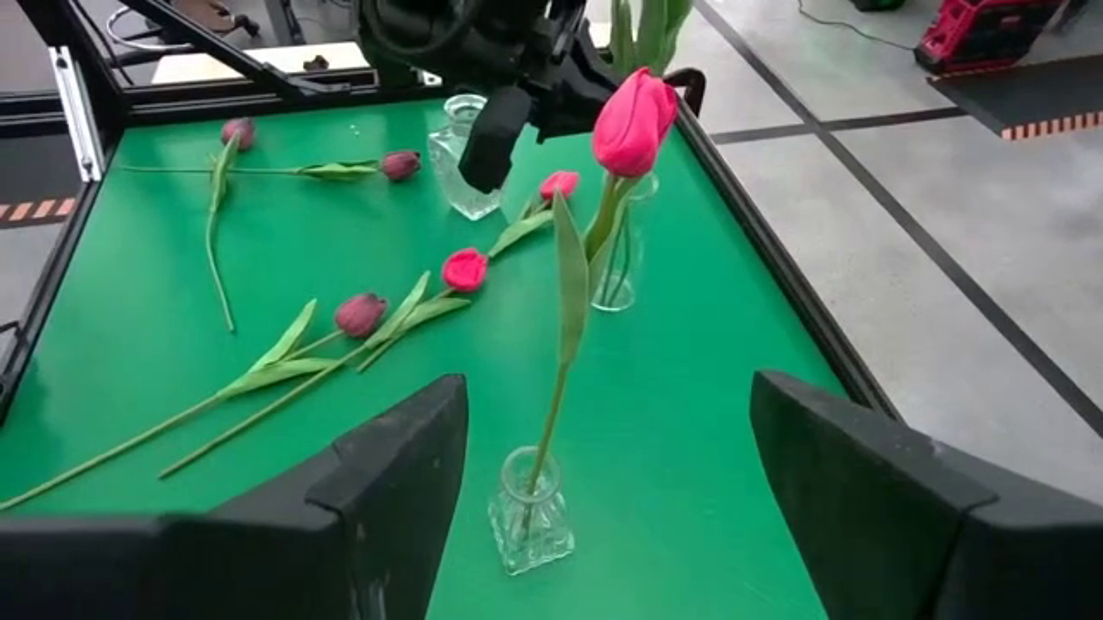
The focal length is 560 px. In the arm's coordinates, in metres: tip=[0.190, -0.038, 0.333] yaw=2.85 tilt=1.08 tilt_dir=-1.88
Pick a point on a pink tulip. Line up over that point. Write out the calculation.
Pink tulip: at (636, 117)
Where the gripper would land: below the image
Offset right in the image ~ 0.028 m
Offset up in the image ~ 0.159 m
Image right, in the arm's axes = (cos(yaw), sin(yaw)) = (cos(2.85), sin(2.85)) = (-0.958, 0.287)
Image up, in the arm's axes = (-sin(yaw), cos(yaw)) = (-0.287, -0.958)
Move = offset right * image right + offset up * image up = 0.028 * (-0.958, 0.287) + 0.159 * (-0.287, -0.958) = (-0.072, -0.144) m
Goal = tip + move = (0.190, -0.038) + (-0.072, -0.144) = (0.118, -0.182) m
Length of the move = sqrt((-0.072)**2 + (-0.144)**2) = 0.161 m
Already lined up (within 0.02 m)? 0.161 >= 0.02, so no
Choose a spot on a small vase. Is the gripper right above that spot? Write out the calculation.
Small vase: at (526, 519)
Where the gripper would land: below the image
Offset right in the image ~ -0.016 m
Offset up in the image ~ 0.084 m
Image right, in the arm's axes = (cos(yaw), sin(yaw)) = (cos(2.85), sin(2.85)) = (-0.958, 0.287)
Image up, in the arm's axes = (-sin(yaw), cos(yaw)) = (-0.287, -0.958)
Move = offset right * image right + offset up * image up = -0.016 * (-0.958, 0.287) + 0.084 * (-0.287, -0.958) = (-0.009, -0.085) m
Goal = tip + move = (0.190, -0.038) + (-0.009, -0.085) = (0.181, -0.123) m
Length of the move = sqrt((-0.009)**2 + (-0.085)**2) = 0.085 m
Lined up (within 0.02 m)? 0.085 >= 0.02, so no
